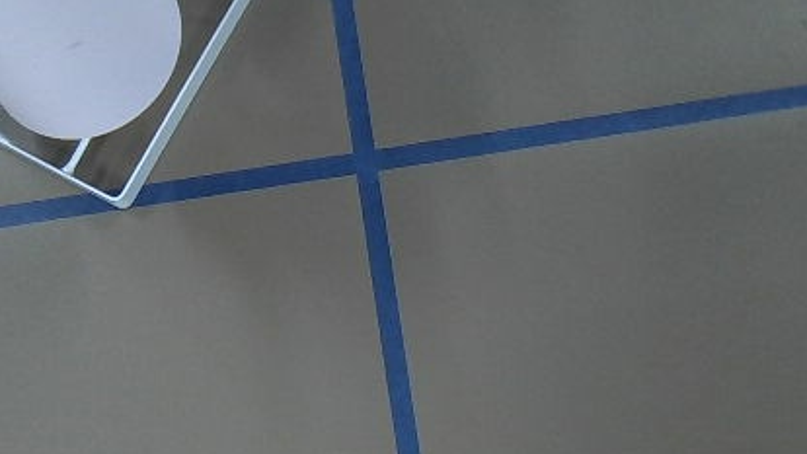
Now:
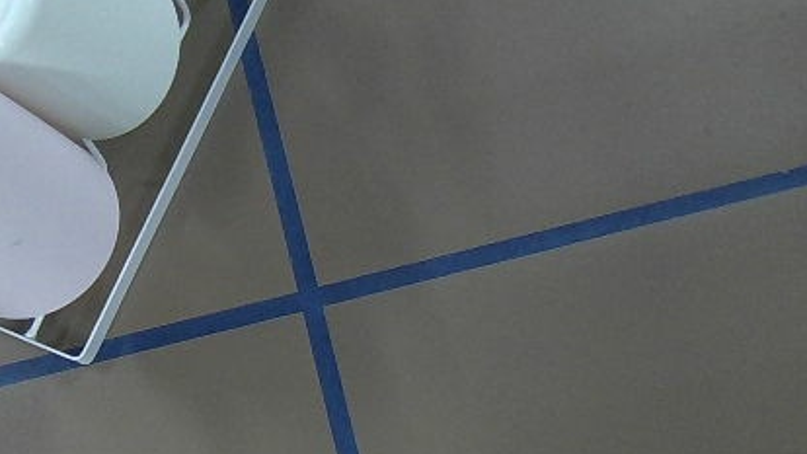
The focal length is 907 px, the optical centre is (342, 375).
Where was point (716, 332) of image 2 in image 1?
[787, 237]
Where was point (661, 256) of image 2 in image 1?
[740, 151]
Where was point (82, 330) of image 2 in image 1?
[122, 172]
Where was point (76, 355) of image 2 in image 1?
[115, 196]
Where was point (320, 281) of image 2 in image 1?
[378, 144]
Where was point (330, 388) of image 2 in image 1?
[377, 258]
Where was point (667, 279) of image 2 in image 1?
[743, 177]
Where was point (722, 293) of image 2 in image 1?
[798, 196]
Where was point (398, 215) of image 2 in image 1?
[467, 81]
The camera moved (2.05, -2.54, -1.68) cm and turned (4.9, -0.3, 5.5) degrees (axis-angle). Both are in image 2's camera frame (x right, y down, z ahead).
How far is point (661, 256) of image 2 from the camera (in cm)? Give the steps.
Same point in image 1: (740, 151)
Lens distortion: small
Corrected for the turn = (740, 151) rotated by (-4.9, 0.3, -5.5) degrees = (719, 195)
Shift in y = 195 - 256 = -61 px
Pixels from centre = 195 - 375 = -180 px
Depth = (focal length · move down - pixels from centre · move ahead) / shift = (907 · (-2.54) - (-180) · (-1.68)) / (-61) = (-2303.78 - 302.4) / (-61) = -2606.18 / (-61) = 42.7 cm
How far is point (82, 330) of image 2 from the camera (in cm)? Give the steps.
Same point in image 1: (122, 172)
Lens distortion: small
Corrected for the turn = (122, 172) rotated by (-4.9, 0.3, -5.5) degrees = (116, 274)
Shift in y = 274 - 330 = -56 px
Pixels from centre = 274 - 375 = -101 px
Depth = (focal length · move down - pixels from centre · move ahead) / shift = (907 · (-2.54) - (-101) · (-1.68)) / (-56) = (-2303.78 - 169.68) / (-56) = -2473.46 / (-56) = 44.2 cm
